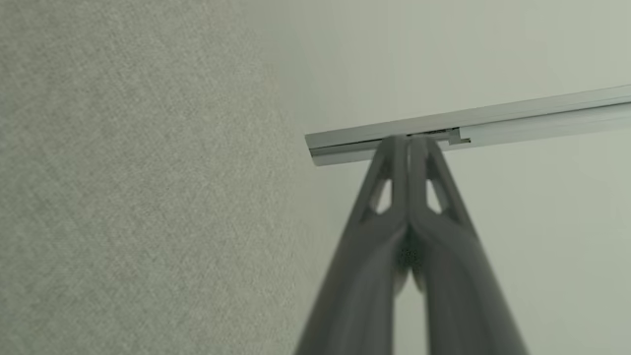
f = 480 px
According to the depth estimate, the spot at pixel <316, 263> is 15.7 inches from the camera.
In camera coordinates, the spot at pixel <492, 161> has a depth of 28.4 inches.
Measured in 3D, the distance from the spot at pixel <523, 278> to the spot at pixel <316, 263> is 22.2 inches.
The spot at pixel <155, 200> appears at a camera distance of 9.5 inches.
